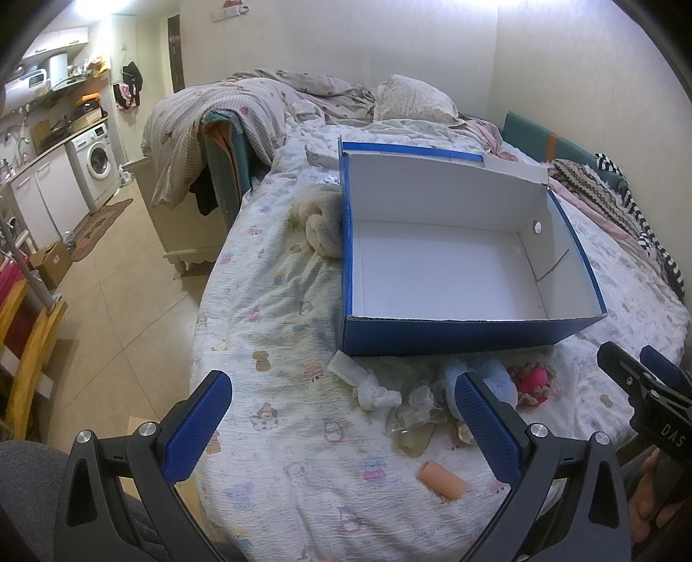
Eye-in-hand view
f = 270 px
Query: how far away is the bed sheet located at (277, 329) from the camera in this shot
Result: Close to 12.5in.
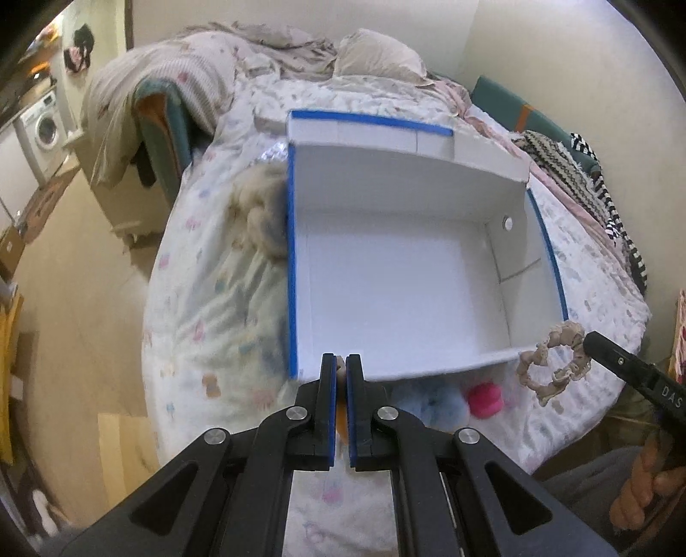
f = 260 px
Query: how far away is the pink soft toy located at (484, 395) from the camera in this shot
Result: Close to 10.7in.
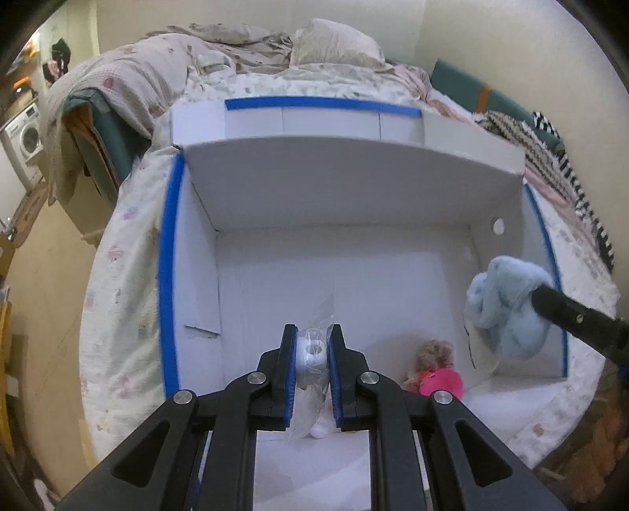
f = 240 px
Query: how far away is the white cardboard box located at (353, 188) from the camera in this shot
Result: Close to 7.9in.
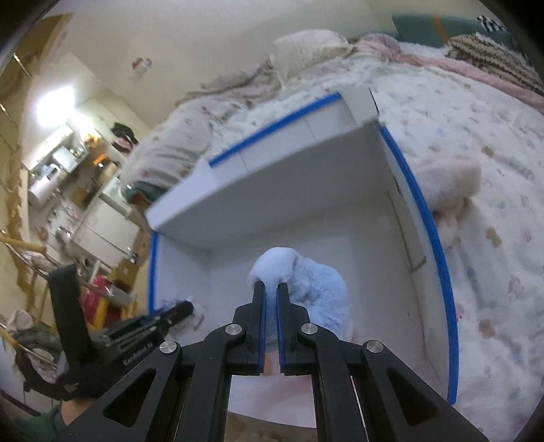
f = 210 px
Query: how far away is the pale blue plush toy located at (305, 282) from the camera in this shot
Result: Close to 5.6in.
